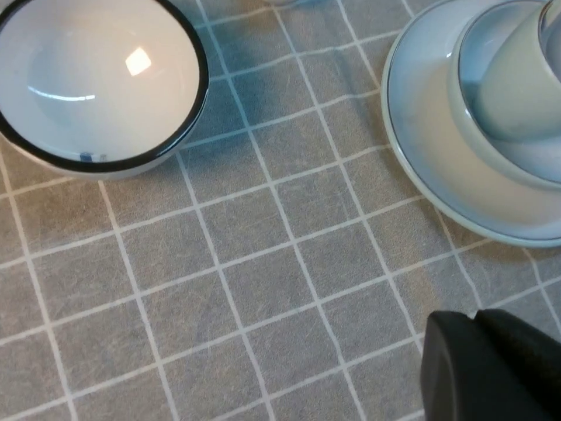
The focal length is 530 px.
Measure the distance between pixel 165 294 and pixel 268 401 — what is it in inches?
3.23

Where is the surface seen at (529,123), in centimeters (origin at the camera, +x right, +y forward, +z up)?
(14.4, 31.3, 5.1)

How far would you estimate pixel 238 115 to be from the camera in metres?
0.333

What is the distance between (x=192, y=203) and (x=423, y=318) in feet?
0.508

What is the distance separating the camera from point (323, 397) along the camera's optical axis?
0.296 m

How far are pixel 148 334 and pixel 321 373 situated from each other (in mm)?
99

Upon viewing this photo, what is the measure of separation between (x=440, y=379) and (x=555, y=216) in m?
0.283

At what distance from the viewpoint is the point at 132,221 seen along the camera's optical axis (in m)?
0.300

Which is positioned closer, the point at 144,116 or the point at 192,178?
the point at 144,116

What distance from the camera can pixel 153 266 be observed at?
29.6cm

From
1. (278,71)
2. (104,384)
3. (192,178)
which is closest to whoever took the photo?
(104,384)

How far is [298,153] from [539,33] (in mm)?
145

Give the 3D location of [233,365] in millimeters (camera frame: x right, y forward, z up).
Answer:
(-26, 290, -86)

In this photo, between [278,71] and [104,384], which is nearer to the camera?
[104,384]

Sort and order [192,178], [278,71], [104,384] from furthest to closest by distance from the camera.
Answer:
[278,71]
[192,178]
[104,384]

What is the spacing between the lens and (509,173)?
0.314 m

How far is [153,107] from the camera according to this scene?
11.32 inches

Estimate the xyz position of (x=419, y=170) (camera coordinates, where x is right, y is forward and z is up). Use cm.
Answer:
(8.6, 33.1, 2.5)

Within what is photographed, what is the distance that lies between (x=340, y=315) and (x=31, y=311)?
171 mm

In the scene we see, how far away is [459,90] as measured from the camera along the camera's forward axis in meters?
0.315

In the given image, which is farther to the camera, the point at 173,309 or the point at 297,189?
the point at 297,189

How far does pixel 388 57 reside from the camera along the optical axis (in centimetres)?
34.8

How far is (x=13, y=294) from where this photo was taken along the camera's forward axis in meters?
0.276
